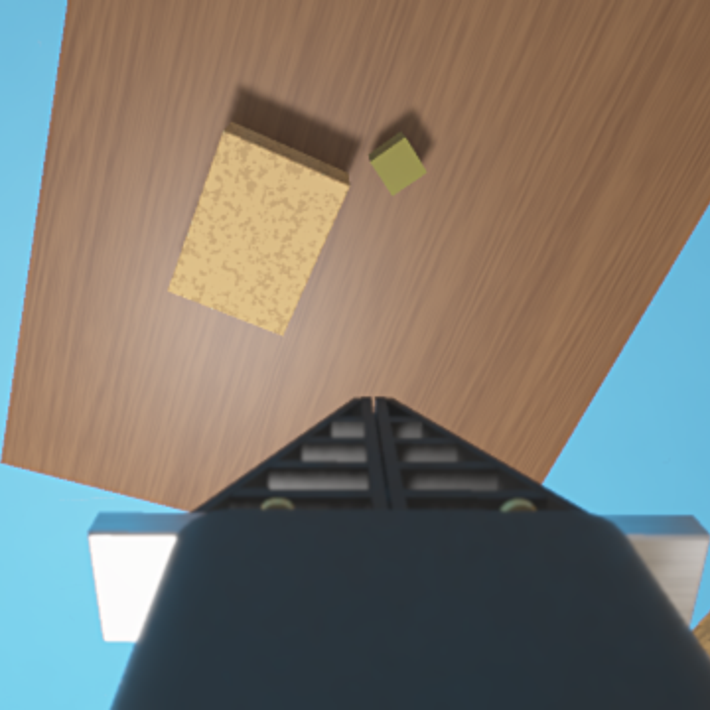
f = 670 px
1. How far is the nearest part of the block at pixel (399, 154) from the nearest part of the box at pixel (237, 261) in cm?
1.6
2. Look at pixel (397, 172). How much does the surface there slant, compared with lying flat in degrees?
0
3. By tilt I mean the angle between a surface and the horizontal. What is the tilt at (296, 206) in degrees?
0
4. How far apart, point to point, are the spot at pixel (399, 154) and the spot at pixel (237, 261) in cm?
11.1
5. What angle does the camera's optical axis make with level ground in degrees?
63
